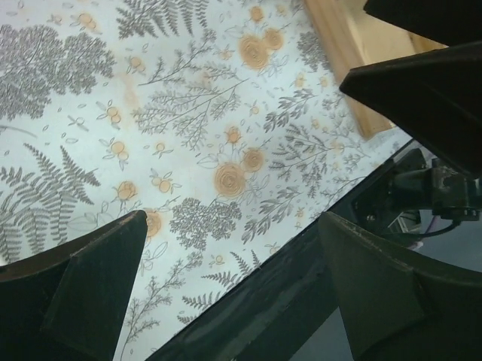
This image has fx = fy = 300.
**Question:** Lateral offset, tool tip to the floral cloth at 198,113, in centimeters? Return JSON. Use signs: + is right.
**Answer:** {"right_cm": -4.2}

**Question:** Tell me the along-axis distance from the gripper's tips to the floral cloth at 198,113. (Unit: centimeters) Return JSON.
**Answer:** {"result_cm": 19.6}

